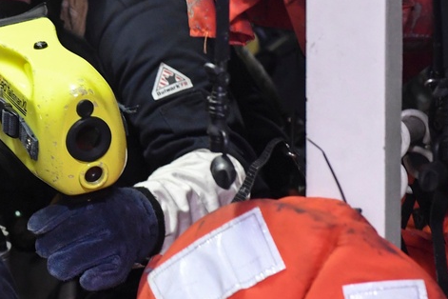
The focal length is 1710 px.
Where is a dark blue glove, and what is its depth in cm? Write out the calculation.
Pixel: (98, 235)
Opposite edges: (36, 249), (163, 221)
Apparent span = √((163 - 36)² + (249 - 221)²) = 130 px
Actual span ≈ 15.3 cm
Distance = focal length × actual span / apparent span = 1710 × 15.3 / 130 = 201.3 cm
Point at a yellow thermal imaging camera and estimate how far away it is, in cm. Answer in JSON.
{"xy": [44, 102], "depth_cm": 203.5}
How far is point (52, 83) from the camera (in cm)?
203.9
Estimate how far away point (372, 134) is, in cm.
179.1
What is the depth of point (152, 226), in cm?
203.8
